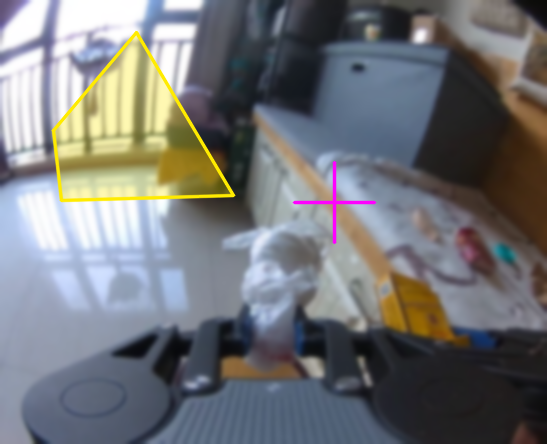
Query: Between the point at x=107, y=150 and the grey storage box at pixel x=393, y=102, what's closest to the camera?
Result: the grey storage box at pixel x=393, y=102
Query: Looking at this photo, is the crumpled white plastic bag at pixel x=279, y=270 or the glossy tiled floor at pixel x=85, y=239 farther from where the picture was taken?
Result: the glossy tiled floor
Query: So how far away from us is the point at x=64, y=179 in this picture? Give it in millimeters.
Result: about 1316mm
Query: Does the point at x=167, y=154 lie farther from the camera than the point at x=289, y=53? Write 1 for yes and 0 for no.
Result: 1
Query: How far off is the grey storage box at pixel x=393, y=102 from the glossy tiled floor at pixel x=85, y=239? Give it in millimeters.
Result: about 1295mm
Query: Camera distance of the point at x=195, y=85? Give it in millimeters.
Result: about 1328mm
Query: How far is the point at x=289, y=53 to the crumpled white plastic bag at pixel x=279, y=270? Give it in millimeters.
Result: about 1184mm
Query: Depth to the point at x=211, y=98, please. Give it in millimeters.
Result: about 1183mm
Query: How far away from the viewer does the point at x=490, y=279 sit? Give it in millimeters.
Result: about 275mm
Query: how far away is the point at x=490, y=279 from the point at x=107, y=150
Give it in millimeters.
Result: about 2134mm
